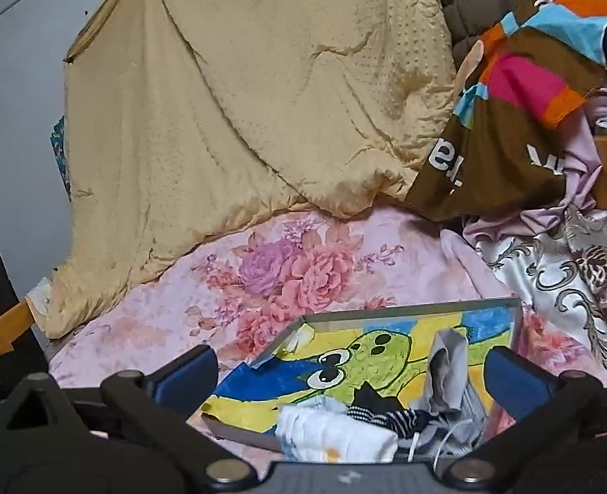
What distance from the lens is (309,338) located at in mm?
643

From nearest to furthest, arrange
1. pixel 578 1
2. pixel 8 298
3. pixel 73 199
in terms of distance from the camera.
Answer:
pixel 578 1
pixel 73 199
pixel 8 298

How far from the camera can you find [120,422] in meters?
0.078

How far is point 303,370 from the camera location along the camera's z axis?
57.0cm

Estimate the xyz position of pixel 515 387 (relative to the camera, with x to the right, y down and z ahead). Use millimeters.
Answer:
(57, 39, 100)

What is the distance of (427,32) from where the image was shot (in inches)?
29.25

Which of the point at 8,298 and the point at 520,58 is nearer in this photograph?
the point at 520,58

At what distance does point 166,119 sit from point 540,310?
977mm

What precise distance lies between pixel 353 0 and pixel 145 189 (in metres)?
0.749

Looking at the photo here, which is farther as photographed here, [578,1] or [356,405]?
[578,1]

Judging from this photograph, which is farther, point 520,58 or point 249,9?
point 249,9

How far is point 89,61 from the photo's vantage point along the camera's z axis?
1175 mm

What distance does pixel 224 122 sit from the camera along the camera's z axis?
1.046 metres

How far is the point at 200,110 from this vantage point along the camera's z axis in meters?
1.057

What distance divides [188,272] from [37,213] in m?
0.946

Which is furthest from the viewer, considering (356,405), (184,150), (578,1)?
(184,150)

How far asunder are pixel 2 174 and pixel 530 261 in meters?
1.752

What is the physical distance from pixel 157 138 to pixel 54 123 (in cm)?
61.1

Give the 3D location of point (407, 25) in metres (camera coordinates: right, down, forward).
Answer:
(0.204, -0.462, 0.765)

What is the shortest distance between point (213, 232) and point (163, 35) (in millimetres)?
670

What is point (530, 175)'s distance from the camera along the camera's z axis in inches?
20.23

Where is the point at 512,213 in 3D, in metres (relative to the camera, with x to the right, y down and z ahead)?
(0.309, -0.051, 0.565)

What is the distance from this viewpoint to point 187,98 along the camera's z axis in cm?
106.2
